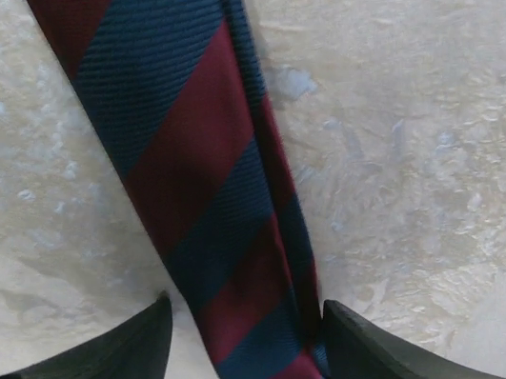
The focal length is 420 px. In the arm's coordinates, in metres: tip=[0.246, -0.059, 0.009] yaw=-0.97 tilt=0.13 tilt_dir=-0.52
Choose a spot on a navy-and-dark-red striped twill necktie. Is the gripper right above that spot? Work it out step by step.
Navy-and-dark-red striped twill necktie: at (142, 21)
Spot straight below the gripper: (242, 299)
Offset right in the image ≈ -0.021 m
Offset up in the image ≈ 0.093 m
Image right, in the arm's axes = (cos(yaw), sin(yaw)) = (cos(-0.97), sin(-0.97)) = (0.565, -0.825)
Image up, in the arm's axes = (-sin(yaw), cos(yaw)) = (0.825, 0.565)
Move = offset right × image right + offset up × image up = -0.021 × (0.565, -0.825) + 0.093 × (0.825, 0.565) = (0.065, 0.070) m
New position = tip + move = (0.246, -0.059) + (0.065, 0.070) = (0.311, 0.011) m
Length of the move = √(0.065² + 0.070²) = 0.096 m
Lined up (within 0.02 m)? 0.096 ≥ 0.02, so no
